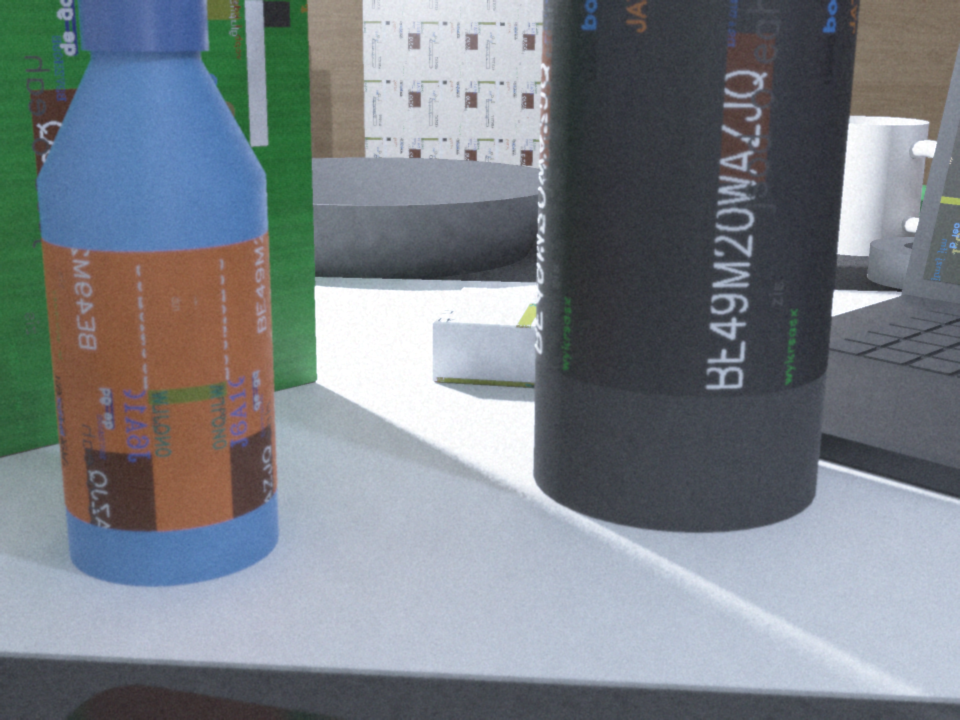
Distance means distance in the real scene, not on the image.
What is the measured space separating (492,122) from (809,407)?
154.3 centimetres

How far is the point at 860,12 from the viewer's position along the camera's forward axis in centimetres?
277.0

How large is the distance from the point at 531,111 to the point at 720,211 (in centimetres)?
155.7

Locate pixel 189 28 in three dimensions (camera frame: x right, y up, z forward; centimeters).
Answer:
(-6.9, 7.9, 28.9)

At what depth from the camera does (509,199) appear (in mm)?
675

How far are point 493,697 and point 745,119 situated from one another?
15.7 cm

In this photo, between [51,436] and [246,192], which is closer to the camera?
[246,192]

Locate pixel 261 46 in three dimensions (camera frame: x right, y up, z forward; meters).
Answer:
(-0.078, 0.111, 0.432)

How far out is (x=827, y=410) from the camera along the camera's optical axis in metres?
0.41

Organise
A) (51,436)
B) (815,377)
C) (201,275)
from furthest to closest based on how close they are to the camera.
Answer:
1. (51,436)
2. (815,377)
3. (201,275)

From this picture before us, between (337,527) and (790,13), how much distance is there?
0.18 m

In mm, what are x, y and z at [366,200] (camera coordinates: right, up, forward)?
(-80, 113, 862)

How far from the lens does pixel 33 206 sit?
385mm

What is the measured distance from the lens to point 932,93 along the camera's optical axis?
2.86m

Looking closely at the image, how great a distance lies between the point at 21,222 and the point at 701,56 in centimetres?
21.7

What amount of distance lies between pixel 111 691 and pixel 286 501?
0.12 meters

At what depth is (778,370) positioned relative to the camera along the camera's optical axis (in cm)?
33.4

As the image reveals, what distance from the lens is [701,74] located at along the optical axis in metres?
0.31

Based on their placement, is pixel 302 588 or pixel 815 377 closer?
pixel 302 588

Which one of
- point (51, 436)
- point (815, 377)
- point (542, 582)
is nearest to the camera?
point (542, 582)

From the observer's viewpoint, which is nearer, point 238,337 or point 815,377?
point 238,337

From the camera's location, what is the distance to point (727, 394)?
0.33 m

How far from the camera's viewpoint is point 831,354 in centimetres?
48.3
